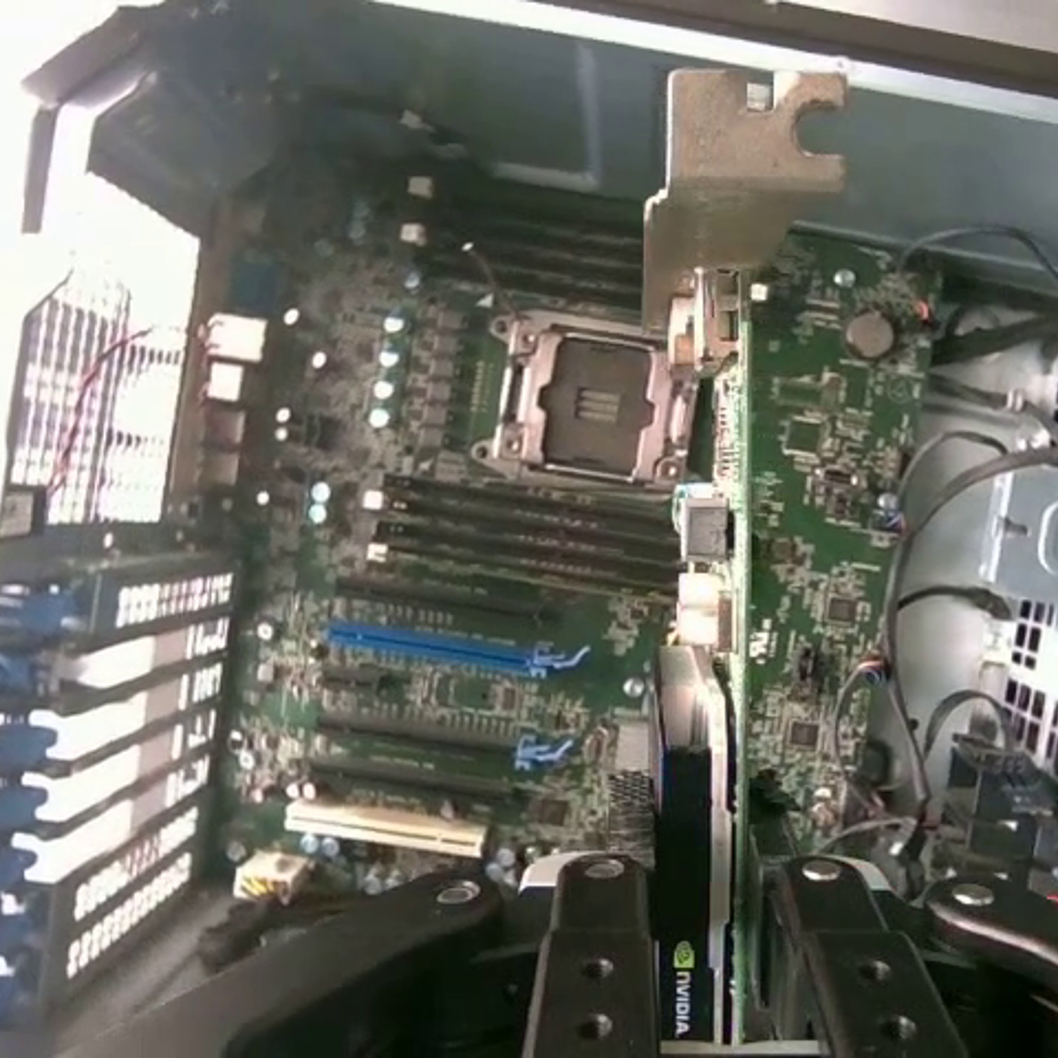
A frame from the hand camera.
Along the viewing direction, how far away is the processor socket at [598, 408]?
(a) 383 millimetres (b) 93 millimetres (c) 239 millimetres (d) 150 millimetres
(a) 383 millimetres
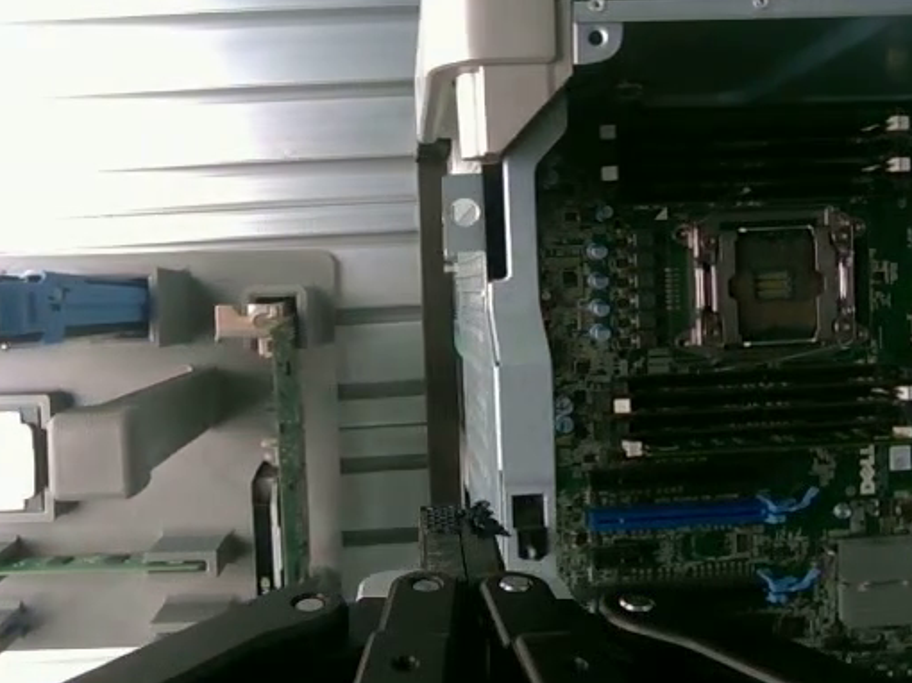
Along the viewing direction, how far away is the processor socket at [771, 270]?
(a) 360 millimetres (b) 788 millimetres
(a) 360 millimetres
